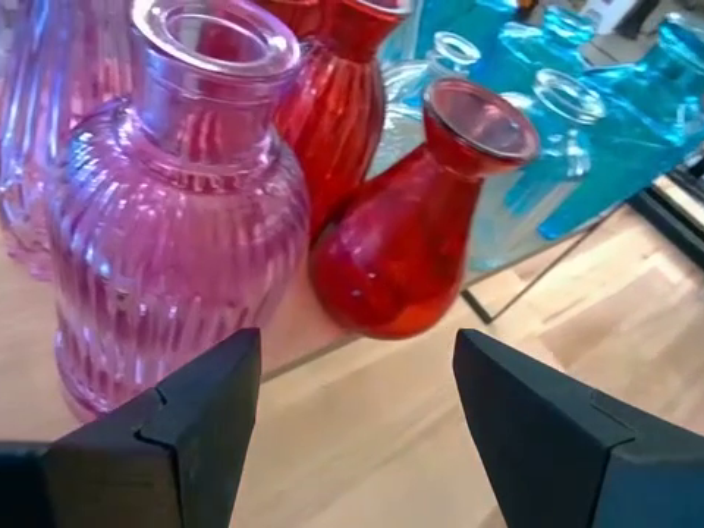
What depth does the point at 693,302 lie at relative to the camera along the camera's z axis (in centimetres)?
62.7

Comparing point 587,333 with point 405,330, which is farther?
point 587,333

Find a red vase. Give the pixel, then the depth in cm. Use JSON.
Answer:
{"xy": [414, 220], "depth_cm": 17.6}

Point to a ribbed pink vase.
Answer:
(179, 220)

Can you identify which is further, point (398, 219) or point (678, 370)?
point (678, 370)

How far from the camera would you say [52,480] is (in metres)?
0.034

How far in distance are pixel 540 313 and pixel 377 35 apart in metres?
0.395

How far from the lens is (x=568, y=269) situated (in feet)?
1.874

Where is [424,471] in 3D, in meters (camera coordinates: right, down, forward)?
(0.051, 0.149, 0.343)

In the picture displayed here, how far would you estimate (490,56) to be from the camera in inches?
12.62

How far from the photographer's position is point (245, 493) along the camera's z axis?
0.946ft

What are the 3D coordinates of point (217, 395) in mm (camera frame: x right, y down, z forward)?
(-21, 20, 72)

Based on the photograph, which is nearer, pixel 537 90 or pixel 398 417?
pixel 537 90

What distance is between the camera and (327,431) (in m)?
0.333

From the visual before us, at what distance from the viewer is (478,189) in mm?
171

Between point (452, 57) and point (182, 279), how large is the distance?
0.194 meters

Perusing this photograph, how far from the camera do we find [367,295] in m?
0.195

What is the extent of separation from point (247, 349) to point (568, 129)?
18.8 centimetres

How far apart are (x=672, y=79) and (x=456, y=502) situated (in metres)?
0.289
